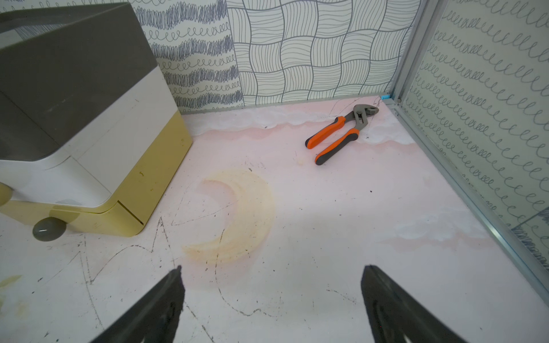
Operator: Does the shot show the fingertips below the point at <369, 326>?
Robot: no
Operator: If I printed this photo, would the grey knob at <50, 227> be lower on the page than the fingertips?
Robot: no
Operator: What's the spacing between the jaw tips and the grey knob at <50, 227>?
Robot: roughly 31.5 cm
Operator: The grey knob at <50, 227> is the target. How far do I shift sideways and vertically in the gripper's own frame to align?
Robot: 28.0 cm to the left and 8.3 cm down
